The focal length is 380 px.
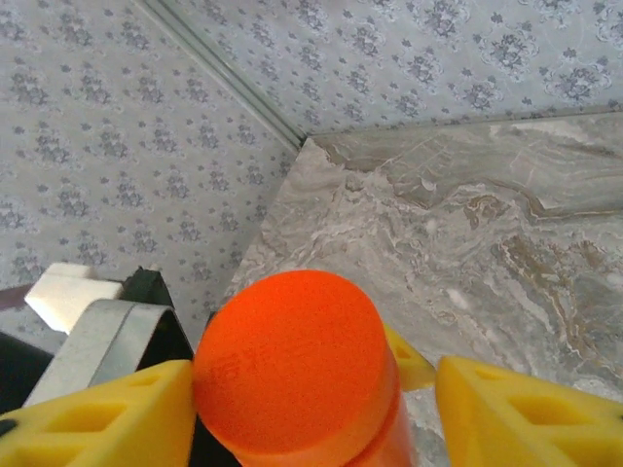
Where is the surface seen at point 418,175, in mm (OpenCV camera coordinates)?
(158, -87, 569)

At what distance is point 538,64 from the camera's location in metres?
0.44

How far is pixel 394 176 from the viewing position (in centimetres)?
59.9

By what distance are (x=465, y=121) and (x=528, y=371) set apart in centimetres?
37.3

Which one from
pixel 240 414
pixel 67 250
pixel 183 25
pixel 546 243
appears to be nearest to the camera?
pixel 240 414

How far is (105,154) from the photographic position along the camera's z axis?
62.6 cm

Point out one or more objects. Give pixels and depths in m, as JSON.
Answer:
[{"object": "cap", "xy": [293, 370], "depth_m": 0.085}]

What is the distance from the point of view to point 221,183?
0.77m

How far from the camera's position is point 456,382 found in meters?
0.08

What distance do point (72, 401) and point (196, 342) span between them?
75.9 centimetres

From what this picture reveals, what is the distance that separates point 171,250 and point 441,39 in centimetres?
56.8

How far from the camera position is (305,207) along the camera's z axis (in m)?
0.70

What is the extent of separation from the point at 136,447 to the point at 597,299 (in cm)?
41.6

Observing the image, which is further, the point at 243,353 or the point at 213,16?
the point at 213,16

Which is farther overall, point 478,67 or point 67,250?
point 67,250

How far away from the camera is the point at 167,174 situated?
0.70 m

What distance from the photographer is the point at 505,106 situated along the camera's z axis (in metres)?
0.51

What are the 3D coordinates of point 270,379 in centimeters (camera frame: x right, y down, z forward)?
(-0.9, 3.2, 8.4)
